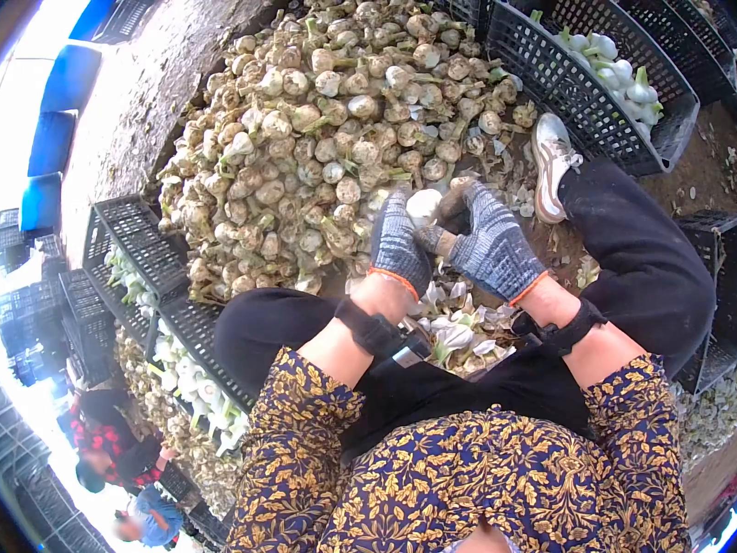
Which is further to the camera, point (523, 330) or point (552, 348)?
point (523, 330)

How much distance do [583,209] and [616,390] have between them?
300mm

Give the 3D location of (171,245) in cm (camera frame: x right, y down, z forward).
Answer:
(-65.4, -10.1, 77.1)

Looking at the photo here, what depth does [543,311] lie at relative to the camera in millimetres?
218

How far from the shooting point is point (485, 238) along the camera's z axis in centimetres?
23.5

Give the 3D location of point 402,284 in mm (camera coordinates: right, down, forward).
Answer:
(31, 8, 263)

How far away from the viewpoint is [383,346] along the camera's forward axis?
269mm

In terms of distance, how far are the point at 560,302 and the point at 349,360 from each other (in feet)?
0.668

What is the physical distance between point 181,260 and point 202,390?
1.388 feet

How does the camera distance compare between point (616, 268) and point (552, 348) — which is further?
point (616, 268)

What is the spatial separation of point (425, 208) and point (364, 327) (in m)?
0.134

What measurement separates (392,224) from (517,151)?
46.0 cm

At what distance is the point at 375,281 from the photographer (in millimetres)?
265

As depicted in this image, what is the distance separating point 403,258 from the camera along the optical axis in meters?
0.260

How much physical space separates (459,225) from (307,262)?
17.13 inches

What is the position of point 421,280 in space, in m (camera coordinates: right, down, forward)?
(0.052, 0.004, 0.275)

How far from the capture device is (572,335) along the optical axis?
0.205 m

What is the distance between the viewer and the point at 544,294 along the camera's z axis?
21.4 cm

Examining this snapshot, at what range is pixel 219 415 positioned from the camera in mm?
647

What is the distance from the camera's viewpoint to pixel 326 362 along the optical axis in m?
0.258
